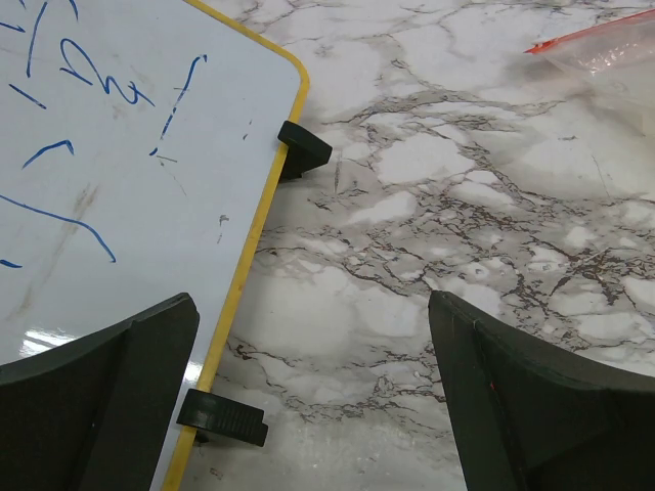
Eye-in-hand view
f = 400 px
spatial distance the whiteboard at (102, 205) to the spot at (111, 294): 1.6 inches
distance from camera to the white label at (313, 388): not in this picture
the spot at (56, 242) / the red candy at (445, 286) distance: not in view
